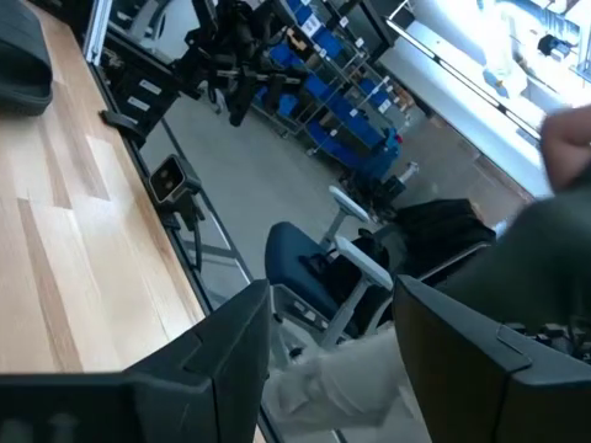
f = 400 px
**Quick one: depth of the point at (502, 148)? Use a full sentence.**
The camera depth at the point at (502, 148) is 12.6 ft.

**Quick sanity check: the point at (472, 119) more than 30 ft out from the camera? Reply YES or NO.**
NO

**please estimate depth for the point at (304, 308)
Use a full sentence.**
The estimated depth of the point at (304, 308) from the camera is 4.0 ft.

**Farther one, the point at (154, 270) or the point at (523, 142)? Use a full sentence.**
Of the pair the point at (154, 270) and the point at (523, 142), the one farther out is the point at (523, 142).

**what's the real distance the point at (502, 148) to the point at (154, 270)
Use a full sentence.**
Measured point to point, the point at (502, 148) and the point at (154, 270) are 13.6 ft apart.

